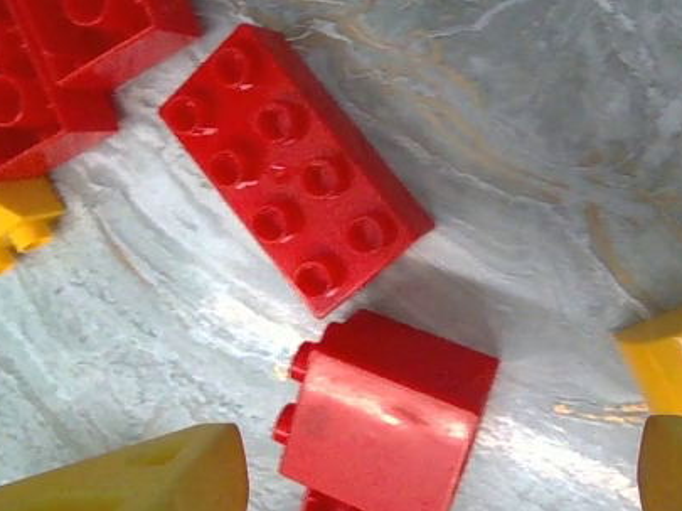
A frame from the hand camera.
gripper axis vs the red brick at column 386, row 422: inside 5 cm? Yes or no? yes
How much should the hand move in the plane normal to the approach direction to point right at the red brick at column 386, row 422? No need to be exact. left: 0.01 m / down: 0.03 m
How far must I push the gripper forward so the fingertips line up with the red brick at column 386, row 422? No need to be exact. 0.04 m
